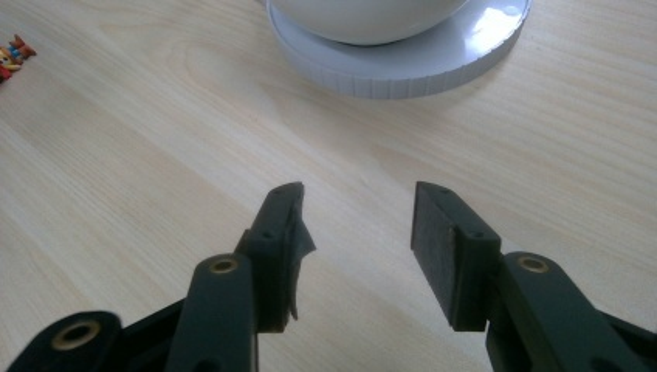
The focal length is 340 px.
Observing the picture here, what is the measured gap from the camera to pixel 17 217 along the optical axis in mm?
189

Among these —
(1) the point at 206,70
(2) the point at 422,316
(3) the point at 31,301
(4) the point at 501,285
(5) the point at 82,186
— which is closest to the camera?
(4) the point at 501,285

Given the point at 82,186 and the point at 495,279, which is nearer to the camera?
the point at 495,279

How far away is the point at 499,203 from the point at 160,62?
23.2 cm

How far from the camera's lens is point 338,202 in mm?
169

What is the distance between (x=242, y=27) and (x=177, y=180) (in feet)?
0.41

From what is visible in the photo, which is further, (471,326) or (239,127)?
(239,127)

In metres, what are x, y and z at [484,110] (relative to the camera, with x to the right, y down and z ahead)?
(0.085, -0.041, 0.183)

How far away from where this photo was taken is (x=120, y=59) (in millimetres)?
242

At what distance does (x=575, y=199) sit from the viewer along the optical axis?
0.507 ft

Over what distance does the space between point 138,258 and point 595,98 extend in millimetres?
252

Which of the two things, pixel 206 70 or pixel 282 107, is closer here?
pixel 282 107

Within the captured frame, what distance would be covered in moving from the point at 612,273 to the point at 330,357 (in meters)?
0.12

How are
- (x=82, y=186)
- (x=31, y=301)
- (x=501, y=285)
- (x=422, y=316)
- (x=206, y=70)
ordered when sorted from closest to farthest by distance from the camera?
(x=501, y=285) < (x=422, y=316) < (x=31, y=301) < (x=82, y=186) < (x=206, y=70)

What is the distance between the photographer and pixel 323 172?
0.583 ft

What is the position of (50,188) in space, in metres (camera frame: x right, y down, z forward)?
(-0.163, 0.002, 0.196)

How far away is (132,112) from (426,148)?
0.18 m

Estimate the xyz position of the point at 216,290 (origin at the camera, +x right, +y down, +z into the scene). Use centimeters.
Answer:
(-2.0, 1.9, 6.1)

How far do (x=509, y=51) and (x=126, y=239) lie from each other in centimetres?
23.9

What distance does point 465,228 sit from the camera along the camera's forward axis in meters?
0.08

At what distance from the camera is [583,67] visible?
0.19 m

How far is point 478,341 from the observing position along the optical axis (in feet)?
0.44

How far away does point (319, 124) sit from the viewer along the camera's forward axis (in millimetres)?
192
